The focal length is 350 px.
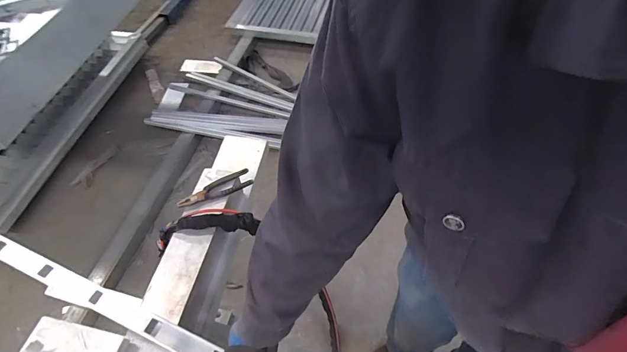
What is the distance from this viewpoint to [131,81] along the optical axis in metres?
2.101

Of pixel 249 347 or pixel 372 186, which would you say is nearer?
pixel 372 186

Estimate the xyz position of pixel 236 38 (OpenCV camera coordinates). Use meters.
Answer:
(-0.490, -0.874, 2.226)

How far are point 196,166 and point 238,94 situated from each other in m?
0.509

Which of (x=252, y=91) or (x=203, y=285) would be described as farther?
(x=252, y=91)

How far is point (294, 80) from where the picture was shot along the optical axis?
203.2cm

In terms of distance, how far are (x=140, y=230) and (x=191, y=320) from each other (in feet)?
2.845

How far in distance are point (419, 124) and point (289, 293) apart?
1.096 ft

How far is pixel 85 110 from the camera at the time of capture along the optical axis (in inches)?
75.12

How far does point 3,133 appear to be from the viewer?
1124 millimetres

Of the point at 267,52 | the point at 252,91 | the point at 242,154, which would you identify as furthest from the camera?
the point at 267,52

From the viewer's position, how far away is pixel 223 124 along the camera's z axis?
5.901 feet

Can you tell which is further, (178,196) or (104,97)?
(104,97)

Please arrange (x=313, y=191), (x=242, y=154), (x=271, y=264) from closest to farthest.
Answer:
(x=313, y=191) < (x=271, y=264) < (x=242, y=154)

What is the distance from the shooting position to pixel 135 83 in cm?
212.0

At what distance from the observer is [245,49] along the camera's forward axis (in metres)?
2.129

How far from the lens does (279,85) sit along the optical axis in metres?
1.993

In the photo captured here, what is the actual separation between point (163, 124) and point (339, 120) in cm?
171.6

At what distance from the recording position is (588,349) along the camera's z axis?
0.812 ft

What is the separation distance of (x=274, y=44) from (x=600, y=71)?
229.0cm

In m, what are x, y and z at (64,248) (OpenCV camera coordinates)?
(-1.126, 0.330, 1.582)

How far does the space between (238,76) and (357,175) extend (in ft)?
6.128

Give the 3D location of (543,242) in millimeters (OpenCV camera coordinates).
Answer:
(160, 46, 244)
